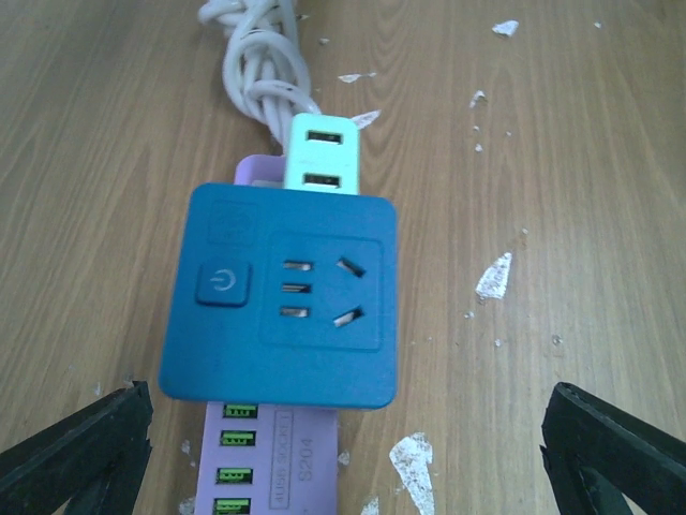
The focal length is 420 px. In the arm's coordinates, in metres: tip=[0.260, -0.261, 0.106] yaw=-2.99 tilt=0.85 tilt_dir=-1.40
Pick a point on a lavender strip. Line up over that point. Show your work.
Lavender strip: at (273, 461)
Going straight down, the gripper lands at: (345, 414)
Gap right in the picture ≈ -0.024 m
Gap up in the picture ≈ -0.012 m
Picture right, in the arm's axes = (cos(yaw), sin(yaw)) = (cos(-2.99), sin(-2.99)) = (-0.989, -0.151)
Picture up, in the arm's axes = (-sin(yaw), cos(yaw)) = (0.151, -0.989)
Move = gap right × picture right + gap up × picture up = -0.024 × (-0.989, -0.151) + (-0.012) × (0.151, -0.989) = (0.022, 0.015) m
Goal = tip + move = (0.260, -0.261) + (0.022, 0.015) = (0.282, -0.246) m
Distance to move = √(0.022² + 0.015²) = 0.027 m
Lined up already (within 0.02 m)? 0.027 ≥ 0.02, so no
